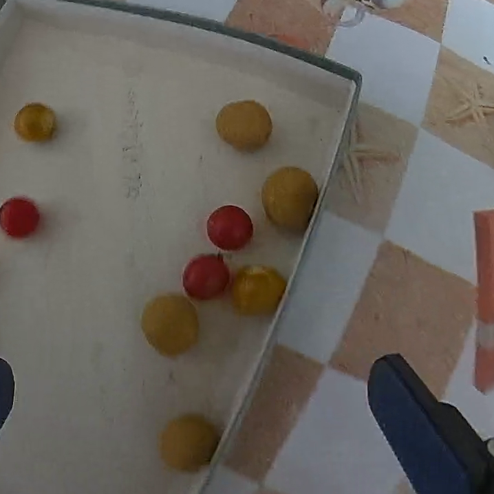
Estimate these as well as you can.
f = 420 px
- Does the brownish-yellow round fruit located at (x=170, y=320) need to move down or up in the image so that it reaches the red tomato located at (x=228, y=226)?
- Up.
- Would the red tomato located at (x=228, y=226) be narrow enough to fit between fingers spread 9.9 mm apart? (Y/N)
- N.
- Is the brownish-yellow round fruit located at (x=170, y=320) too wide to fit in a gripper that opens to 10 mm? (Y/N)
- Y.
